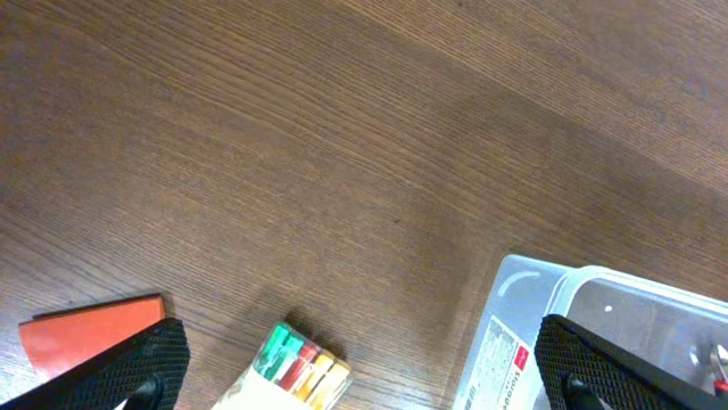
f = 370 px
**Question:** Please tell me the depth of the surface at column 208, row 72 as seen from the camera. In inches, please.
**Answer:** The surface at column 208, row 72 sits about 10.5 inches away.

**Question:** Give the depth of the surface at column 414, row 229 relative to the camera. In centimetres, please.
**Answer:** It's about 28.9 centimetres away.

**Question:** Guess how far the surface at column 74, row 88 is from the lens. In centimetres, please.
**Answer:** The surface at column 74, row 88 sits about 26.0 centimetres away.

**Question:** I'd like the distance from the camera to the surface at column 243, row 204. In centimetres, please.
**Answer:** Maybe 27.5 centimetres.

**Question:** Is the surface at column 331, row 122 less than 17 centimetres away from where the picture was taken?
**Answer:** No

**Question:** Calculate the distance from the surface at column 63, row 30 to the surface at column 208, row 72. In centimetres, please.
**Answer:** Approximately 10.2 centimetres.

